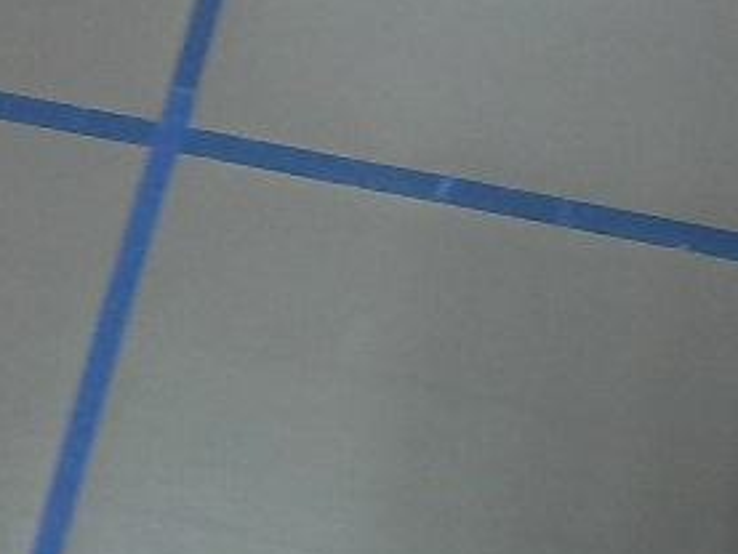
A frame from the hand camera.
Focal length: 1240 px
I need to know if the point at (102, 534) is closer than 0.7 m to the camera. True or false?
true
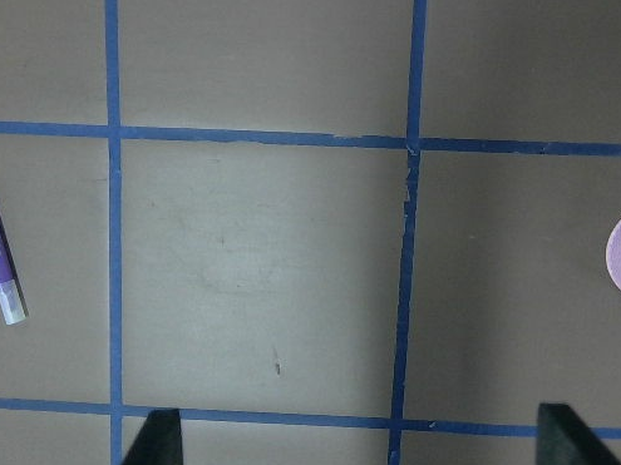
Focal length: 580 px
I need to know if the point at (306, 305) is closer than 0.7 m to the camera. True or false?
true
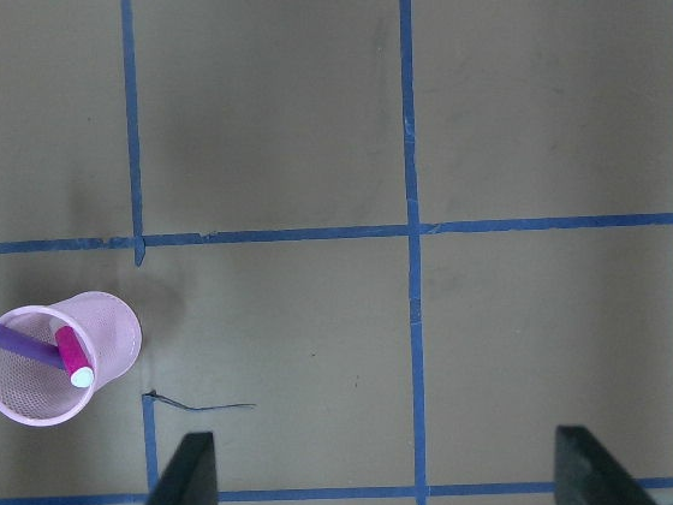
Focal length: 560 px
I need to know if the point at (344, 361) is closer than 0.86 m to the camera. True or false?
true
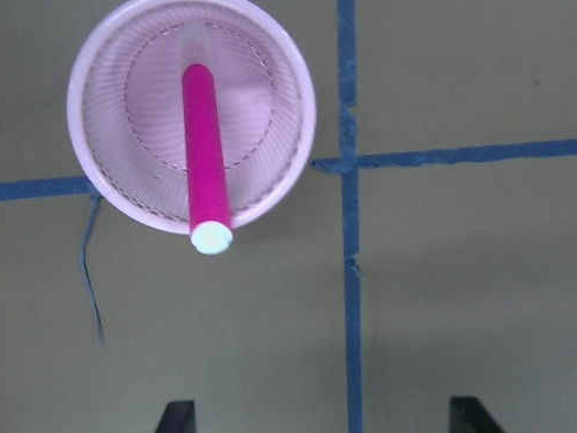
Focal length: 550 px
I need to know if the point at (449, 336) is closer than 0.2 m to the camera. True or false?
false
